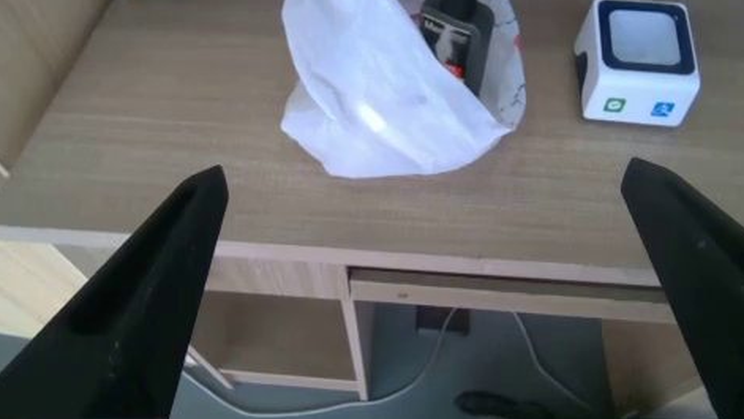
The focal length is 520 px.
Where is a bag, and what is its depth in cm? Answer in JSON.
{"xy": [383, 114], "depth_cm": 42.2}
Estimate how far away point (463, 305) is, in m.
0.544
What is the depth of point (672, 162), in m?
0.475
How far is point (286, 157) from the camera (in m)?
0.476
